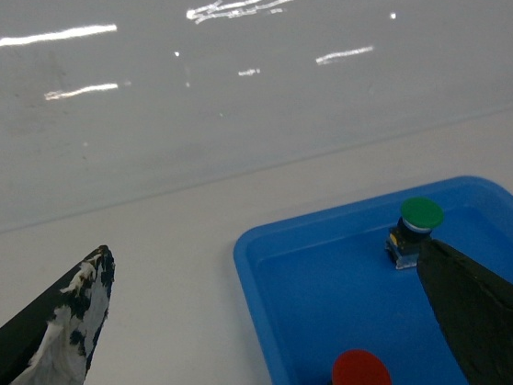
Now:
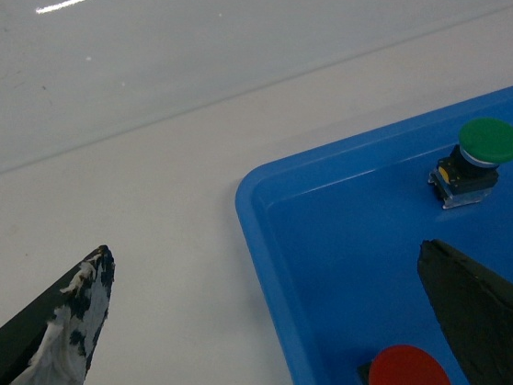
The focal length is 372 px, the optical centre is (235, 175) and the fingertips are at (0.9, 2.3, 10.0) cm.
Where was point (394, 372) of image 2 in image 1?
[350, 369]
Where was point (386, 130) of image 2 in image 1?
[353, 206]
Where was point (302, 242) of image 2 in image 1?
[286, 290]
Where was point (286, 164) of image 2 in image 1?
[275, 227]
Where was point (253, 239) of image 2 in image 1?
[247, 285]
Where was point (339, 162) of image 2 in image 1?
[316, 228]
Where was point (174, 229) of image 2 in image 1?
[180, 276]
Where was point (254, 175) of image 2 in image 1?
[249, 235]
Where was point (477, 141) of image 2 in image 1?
[413, 212]
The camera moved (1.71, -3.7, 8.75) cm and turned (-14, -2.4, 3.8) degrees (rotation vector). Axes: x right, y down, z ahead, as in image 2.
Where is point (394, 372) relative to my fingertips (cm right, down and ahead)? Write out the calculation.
In image 1: (350, 369)
Lens distortion: small
Corrected for the turn = (350, 369) rotated by (14, 2.4, -3.8) degrees = (365, 259)
Shift in y = 259 - 372 = -113 px
Pixels from centre = 259 - 175 = 84 px
Depth = (focal length * move down - pixels from centre * move ahead) / shift = (372 * (-3.7) - 84 * 8.75) / (-113) = (-1376.4 - 735) / (-113) = -2111.4 / (-113) = 18.7 cm
Right of the camera: about 8.1 cm
Down from the camera: about 10.0 cm
From the fingertips = (right, down, depth) - fingertips = (8.1, 10.0, 18.7) - (0.9, 2.3, 10.0) = (7.2, 7.7, 8.7) cm
Is that point where the fingertips would close? no
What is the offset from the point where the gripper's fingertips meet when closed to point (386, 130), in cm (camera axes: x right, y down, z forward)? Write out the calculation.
In image 1: (353, 206)
Lens distortion: small
Corrected for the turn = (353, 206) rotated by (14, 2.4, -3.8) degrees = (371, 106)
Shift in y = 106 - 130 = -24 px
Pixels from centre = 106 - 175 = -69 px
Depth = (focal length * move down - pixels from centre * move ahead) / shift = (372 * (-3.7) - (-69) * 8.75) / (-24) = (-1376.4 - (-603.75)) / (-24) = -772.65 / (-24) = 32.2 cm
Right of the camera = (x - centre x) * depth / focal length = (386 - 235) * 32.2 / 372 = 13.1 cm
Down from the camera = (y - centre y) * depth / focal length = (130 - 175) * 32.2 / 372 = -3.9 cm
From the fingertips = (right, down, depth) - fingertips = (13.1, -3.9, 32.2) - (0.9, 2.3, 10.0) = (12.2, -6.2, 22.2) cm
Is that point where the fingertips would close? no
